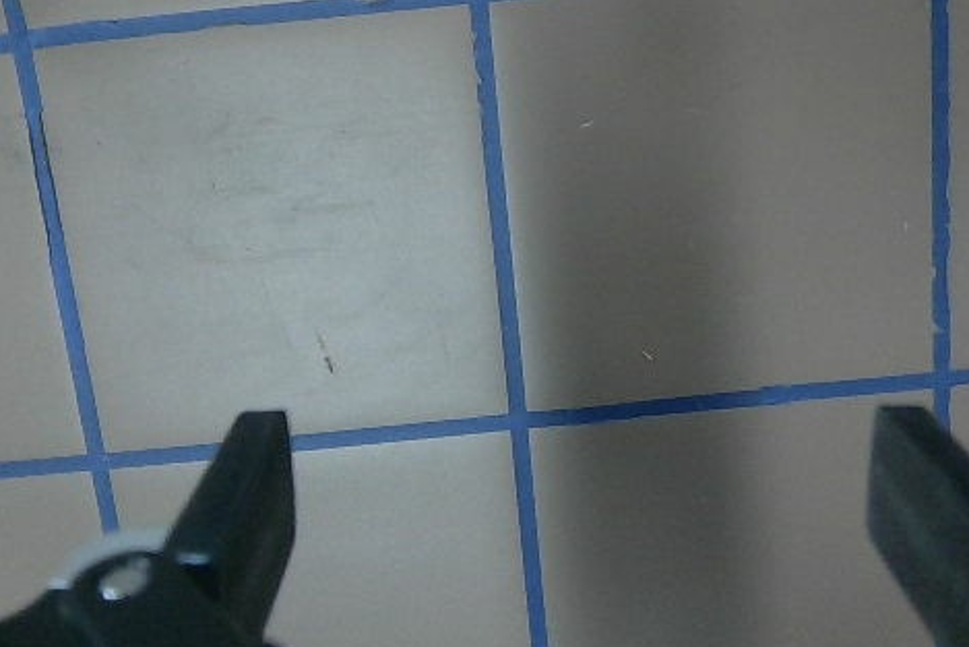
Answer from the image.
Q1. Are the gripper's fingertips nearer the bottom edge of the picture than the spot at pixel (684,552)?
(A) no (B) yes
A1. (A) no

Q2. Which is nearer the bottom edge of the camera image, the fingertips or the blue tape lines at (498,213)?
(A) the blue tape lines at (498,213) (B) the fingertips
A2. (B) the fingertips

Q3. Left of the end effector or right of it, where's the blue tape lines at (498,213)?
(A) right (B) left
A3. (B) left

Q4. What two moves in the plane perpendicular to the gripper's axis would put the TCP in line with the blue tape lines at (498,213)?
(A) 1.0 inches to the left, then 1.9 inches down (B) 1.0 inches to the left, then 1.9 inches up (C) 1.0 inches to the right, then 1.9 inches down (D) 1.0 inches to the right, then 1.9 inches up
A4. (A) 1.0 inches to the left, then 1.9 inches down

